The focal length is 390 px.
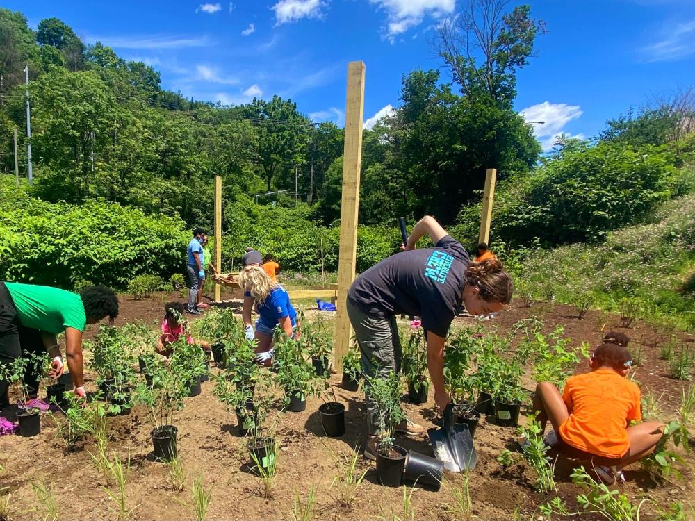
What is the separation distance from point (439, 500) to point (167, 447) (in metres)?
1.69

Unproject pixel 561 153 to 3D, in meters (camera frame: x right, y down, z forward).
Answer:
(8.16, -4.10, 14.73)

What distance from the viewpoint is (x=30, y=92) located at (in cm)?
1641

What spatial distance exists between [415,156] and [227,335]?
69.6 feet

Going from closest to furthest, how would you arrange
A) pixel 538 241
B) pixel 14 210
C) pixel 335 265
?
1. pixel 14 210
2. pixel 538 241
3. pixel 335 265

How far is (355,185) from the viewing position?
137 inches

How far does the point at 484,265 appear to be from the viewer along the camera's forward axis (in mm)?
2055

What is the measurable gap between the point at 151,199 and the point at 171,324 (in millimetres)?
16692

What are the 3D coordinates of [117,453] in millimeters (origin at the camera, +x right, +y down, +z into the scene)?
(-1498, 1259, 2510)

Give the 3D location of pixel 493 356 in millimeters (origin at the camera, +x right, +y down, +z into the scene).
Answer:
(1124, 737, 2979)

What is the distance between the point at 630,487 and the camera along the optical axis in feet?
7.57

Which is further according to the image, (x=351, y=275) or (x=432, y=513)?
(x=351, y=275)

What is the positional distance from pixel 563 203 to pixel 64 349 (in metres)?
12.8

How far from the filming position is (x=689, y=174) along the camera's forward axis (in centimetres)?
1170

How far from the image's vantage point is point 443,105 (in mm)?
23703

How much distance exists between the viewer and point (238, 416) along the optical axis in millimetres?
2812

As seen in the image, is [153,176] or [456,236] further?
[153,176]

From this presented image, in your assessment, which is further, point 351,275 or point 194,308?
point 194,308

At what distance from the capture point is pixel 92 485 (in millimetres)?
2193

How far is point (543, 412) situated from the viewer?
2863mm

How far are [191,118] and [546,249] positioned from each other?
40939 millimetres

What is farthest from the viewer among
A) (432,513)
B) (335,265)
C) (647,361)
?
(335,265)

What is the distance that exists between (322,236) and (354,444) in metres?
12.6
